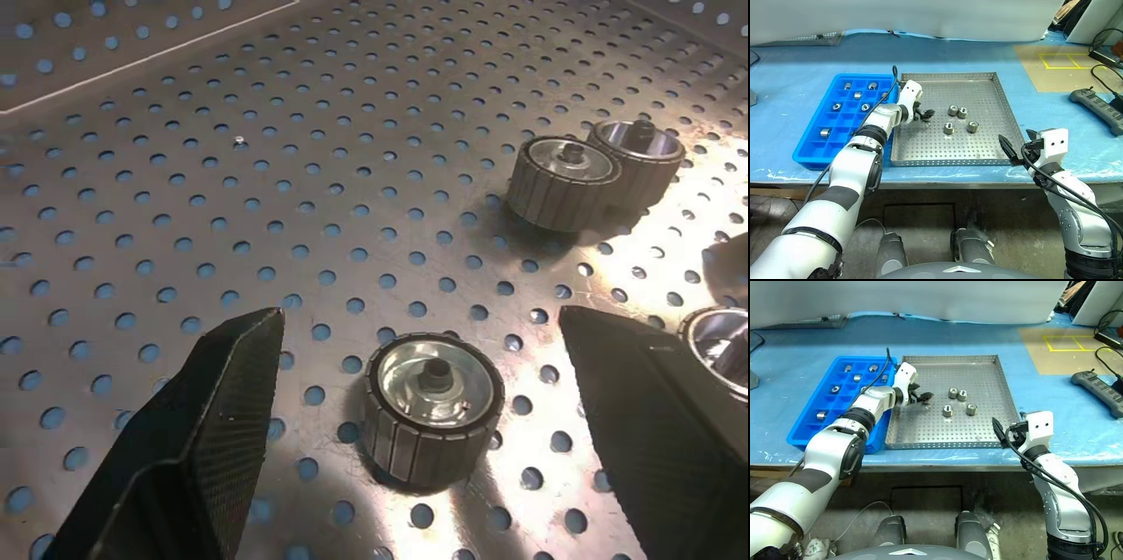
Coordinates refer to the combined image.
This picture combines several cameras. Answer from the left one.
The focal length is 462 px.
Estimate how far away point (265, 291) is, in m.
0.157
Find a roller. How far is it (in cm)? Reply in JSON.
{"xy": [432, 407], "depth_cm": 11.3}
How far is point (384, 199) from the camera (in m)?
0.184
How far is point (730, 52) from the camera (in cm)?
26.3
